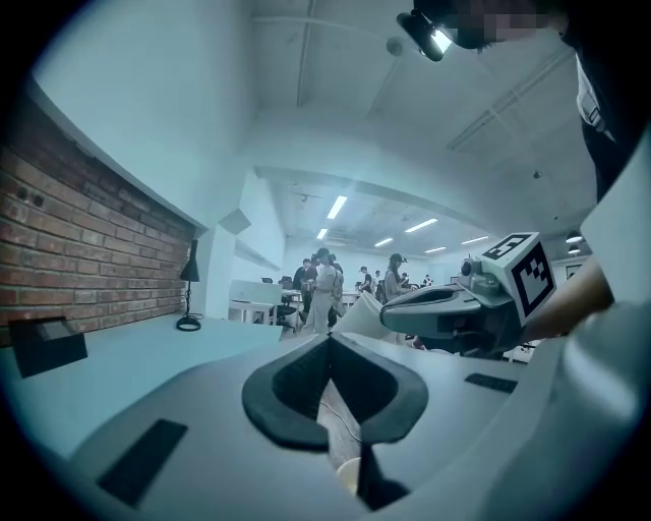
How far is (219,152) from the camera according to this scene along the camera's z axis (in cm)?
94.5

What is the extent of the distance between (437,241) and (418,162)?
369.5cm

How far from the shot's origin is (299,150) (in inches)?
55.50

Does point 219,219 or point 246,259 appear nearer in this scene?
point 219,219

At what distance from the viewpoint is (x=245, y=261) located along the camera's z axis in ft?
7.923

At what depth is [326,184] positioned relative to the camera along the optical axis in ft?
5.333

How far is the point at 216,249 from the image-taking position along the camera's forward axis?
1.119 meters

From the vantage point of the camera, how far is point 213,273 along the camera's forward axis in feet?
3.569

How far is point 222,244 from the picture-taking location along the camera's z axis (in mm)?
1213

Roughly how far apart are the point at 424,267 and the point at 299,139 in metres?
5.166

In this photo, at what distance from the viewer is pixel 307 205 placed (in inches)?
153.73

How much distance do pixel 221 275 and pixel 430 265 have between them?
5685 millimetres

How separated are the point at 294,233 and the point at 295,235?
2.98 inches

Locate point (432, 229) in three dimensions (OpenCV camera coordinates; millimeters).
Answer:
(3254, -891, 4130)

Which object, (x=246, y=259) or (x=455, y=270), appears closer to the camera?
(x=246, y=259)

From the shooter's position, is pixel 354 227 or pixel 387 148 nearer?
pixel 387 148

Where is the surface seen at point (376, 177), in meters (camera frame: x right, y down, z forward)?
(0.557, -0.899, 1.547)

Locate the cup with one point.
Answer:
[349,475]
